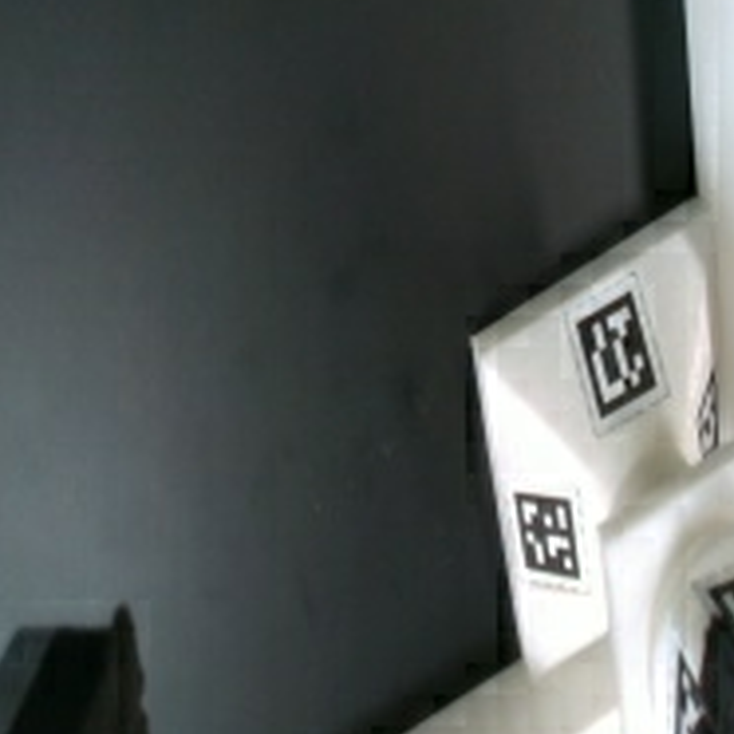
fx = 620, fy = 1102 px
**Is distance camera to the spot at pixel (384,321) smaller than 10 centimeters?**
No

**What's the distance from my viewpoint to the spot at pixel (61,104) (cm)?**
18.5 centimeters

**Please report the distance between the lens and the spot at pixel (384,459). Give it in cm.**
22.6 centimeters

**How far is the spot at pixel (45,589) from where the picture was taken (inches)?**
8.6 inches

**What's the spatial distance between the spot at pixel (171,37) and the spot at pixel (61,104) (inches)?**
1.3 inches

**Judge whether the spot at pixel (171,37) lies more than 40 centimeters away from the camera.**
No

